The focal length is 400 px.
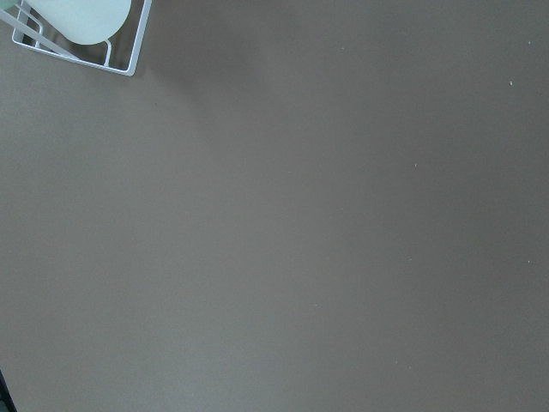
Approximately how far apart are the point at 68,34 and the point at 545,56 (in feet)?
1.524

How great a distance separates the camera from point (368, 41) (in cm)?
41.9

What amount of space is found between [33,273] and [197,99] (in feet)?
0.866

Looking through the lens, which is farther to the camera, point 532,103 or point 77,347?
point 77,347

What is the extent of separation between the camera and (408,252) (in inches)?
16.81

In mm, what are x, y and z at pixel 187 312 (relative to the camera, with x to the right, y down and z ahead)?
(-96, 114, 437)

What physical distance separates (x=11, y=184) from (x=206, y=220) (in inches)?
8.63

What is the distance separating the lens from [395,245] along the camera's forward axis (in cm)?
42.7

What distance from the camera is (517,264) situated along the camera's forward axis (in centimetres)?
42.3

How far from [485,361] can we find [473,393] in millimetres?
37

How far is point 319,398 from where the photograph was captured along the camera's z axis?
0.437 meters

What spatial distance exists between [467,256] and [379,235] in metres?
0.095

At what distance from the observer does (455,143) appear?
1.379 feet

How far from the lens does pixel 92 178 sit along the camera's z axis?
435 millimetres

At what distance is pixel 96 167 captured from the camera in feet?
1.425

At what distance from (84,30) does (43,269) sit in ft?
0.857

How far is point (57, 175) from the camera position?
43.6cm

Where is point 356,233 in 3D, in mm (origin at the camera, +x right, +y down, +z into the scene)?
(87, 26, 428)

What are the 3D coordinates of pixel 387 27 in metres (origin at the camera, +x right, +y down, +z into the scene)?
(0.118, -0.189, 0.418)
